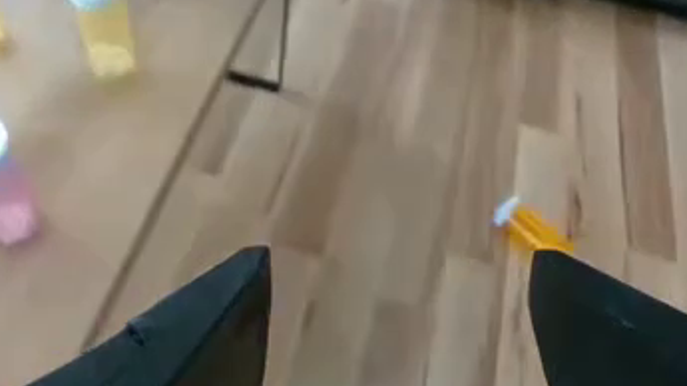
Please estimate how far the surface at [407, 221] lies from the surface at [138, 190]. Measure in millimeters.
Approx. 235 millimetres
Depth to the surface at [76, 6], please. Measure in millimeters.
Approx. 301 millimetres
Report the depth value at the surface at [102, 72]. Measure in millimeters.
Approx. 336 millimetres
Work out how far the surface at [407, 221] is from the camera's viewpoint. Measure in millimeters.
Approx. 485 millimetres
Where along the depth axis is the surface at [186, 377], counting from the camera in millimeters?
Approx. 67 millimetres
